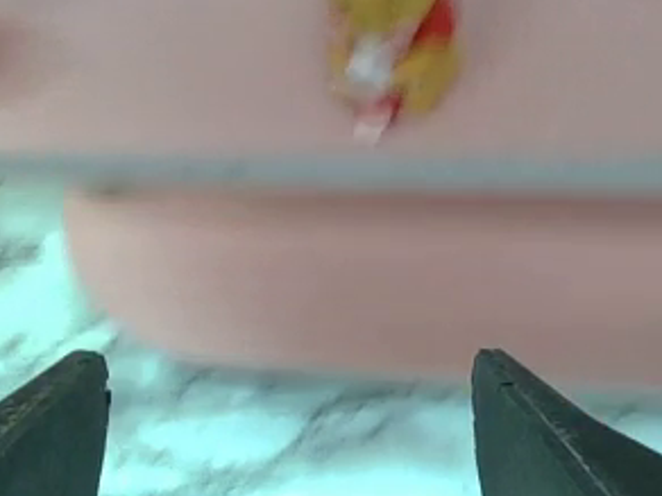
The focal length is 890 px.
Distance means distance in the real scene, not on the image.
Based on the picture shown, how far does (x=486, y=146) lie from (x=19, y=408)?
0.119 meters

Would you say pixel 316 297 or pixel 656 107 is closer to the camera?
pixel 656 107

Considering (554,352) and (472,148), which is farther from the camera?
(554,352)

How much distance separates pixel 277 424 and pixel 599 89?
234mm

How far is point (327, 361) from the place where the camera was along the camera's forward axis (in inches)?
14.30

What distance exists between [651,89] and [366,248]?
7.71 inches

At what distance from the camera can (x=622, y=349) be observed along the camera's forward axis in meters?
0.339

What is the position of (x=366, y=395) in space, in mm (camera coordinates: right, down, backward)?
(15, 63, -382)

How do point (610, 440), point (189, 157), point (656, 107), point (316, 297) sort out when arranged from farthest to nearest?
point (316, 297) > point (189, 157) > point (656, 107) > point (610, 440)

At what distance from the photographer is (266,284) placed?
15.06 inches

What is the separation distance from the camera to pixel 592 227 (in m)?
0.361

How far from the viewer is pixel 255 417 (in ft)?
1.275

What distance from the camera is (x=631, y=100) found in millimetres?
194

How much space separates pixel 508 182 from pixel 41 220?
12.49 inches

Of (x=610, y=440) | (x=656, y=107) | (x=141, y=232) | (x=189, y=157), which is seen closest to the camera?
(x=610, y=440)

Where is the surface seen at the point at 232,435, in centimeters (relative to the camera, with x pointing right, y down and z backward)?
(-4.3, 8.2, -38.7)

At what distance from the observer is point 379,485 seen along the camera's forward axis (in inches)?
14.37

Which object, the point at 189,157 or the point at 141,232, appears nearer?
the point at 189,157

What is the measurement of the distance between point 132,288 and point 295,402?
8.8 centimetres

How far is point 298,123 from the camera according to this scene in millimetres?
211

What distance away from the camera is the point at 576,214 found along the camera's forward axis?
0.365 meters

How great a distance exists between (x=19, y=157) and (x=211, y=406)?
19.4cm

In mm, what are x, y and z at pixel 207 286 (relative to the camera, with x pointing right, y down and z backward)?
(-54, 17, -388)
